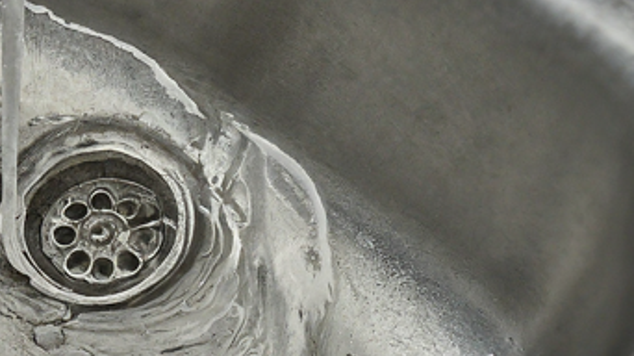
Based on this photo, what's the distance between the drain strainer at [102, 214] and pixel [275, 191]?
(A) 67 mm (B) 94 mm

(B)

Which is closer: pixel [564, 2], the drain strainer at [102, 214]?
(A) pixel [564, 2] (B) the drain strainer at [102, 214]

(A)

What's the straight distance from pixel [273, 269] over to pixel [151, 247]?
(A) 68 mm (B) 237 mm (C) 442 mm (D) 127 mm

(A)

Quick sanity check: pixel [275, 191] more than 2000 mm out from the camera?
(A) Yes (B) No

(B)

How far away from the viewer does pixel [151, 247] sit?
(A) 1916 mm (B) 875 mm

(B)

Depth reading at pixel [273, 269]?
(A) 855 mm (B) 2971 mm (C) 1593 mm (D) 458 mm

(A)

